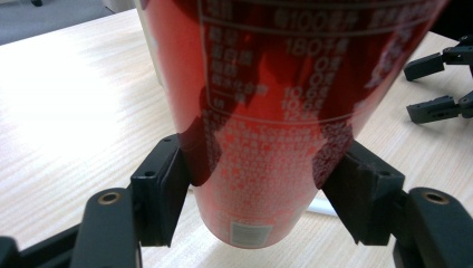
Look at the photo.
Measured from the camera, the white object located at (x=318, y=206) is 20.5 cm away.
